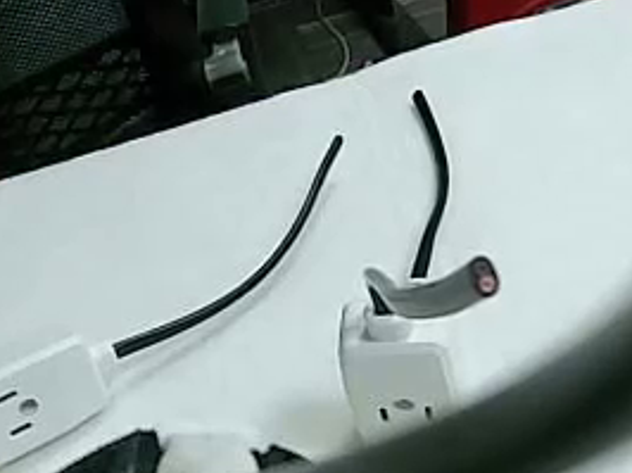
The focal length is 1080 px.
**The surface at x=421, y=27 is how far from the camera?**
1.633m

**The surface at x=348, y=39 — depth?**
1.645m

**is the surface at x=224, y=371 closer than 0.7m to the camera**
yes

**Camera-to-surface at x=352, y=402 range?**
0.285m

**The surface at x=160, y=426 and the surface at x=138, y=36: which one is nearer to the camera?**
the surface at x=160, y=426

